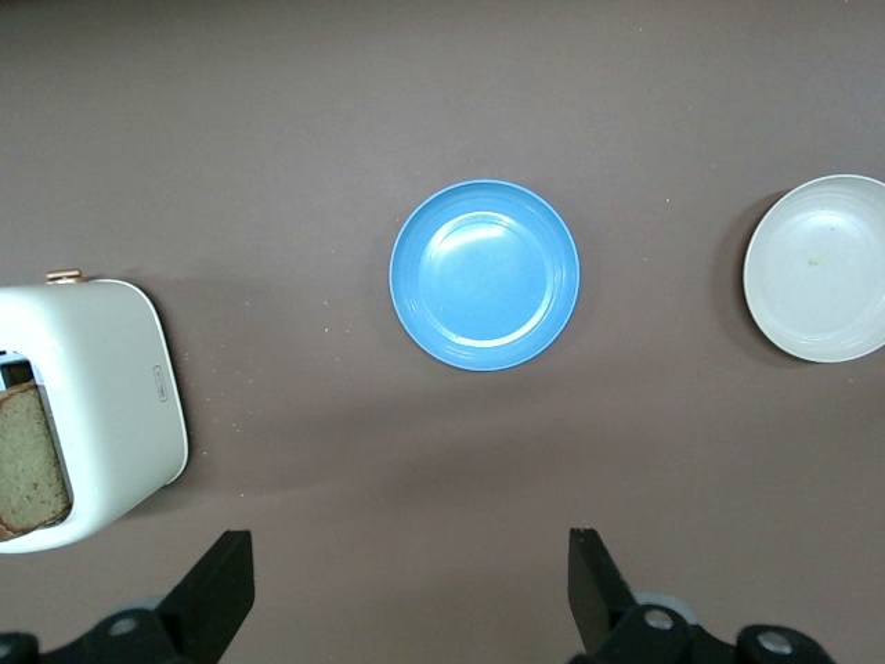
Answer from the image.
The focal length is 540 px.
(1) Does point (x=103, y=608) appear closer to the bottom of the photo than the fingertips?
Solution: Yes
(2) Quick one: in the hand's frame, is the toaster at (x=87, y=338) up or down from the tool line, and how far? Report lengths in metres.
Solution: Up 0.036 metres
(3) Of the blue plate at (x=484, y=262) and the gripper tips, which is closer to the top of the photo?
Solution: The blue plate at (x=484, y=262)
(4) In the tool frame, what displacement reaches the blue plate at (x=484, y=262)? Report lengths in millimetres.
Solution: Right 50 millimetres, up 106 millimetres, forward 419 millimetres
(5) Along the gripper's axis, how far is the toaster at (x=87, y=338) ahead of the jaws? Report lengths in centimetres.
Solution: Approx. 29.5 centimetres
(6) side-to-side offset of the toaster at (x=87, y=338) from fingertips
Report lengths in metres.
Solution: Left 0.298 metres
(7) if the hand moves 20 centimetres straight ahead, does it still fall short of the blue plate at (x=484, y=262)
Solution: Yes
